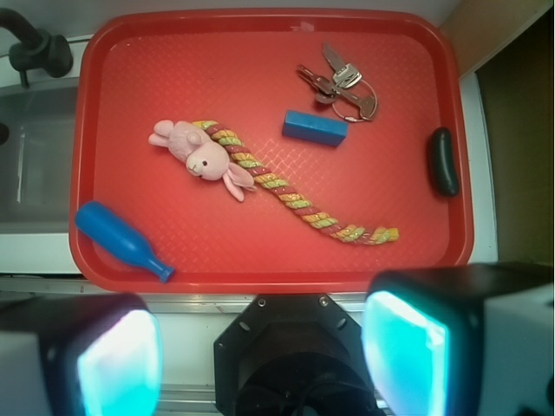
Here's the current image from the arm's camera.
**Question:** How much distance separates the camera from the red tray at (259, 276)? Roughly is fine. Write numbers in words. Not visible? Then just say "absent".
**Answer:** Twenty-eight centimetres.

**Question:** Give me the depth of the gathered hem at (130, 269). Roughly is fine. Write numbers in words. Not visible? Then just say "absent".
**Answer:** absent

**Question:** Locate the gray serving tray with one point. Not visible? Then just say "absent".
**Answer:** absent

